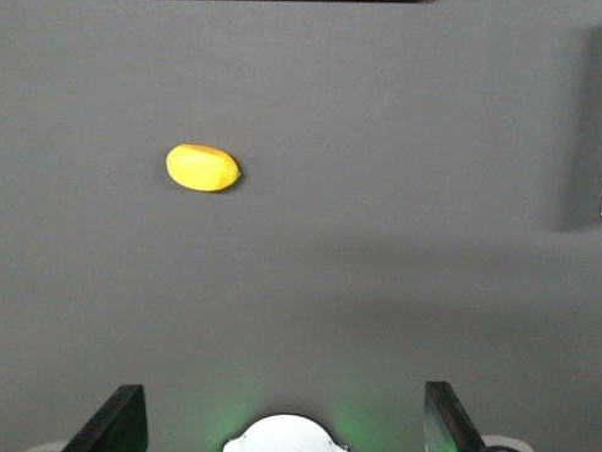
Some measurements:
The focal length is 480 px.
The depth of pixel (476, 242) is 61.5 centimetres.
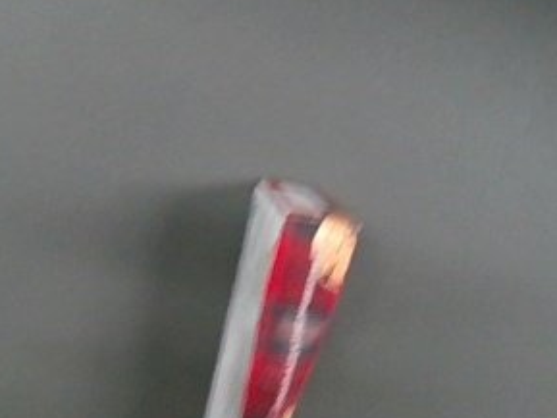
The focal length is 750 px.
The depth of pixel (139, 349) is 46.9 centimetres.
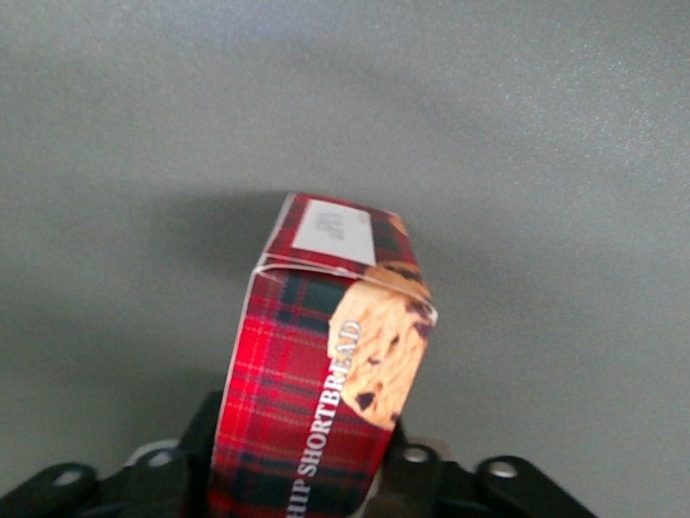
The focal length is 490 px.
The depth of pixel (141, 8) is 14.8 centimetres.
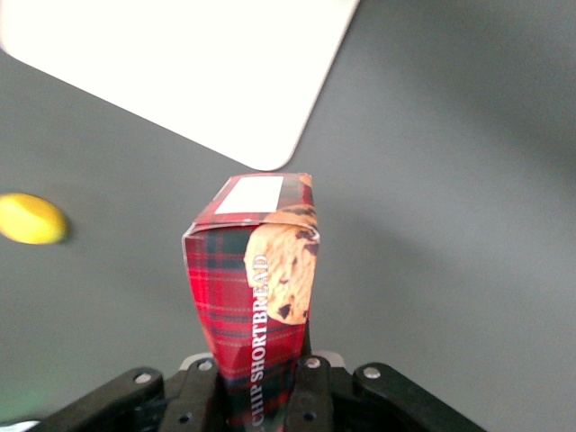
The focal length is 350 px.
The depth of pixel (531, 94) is 37.2 centimetres.
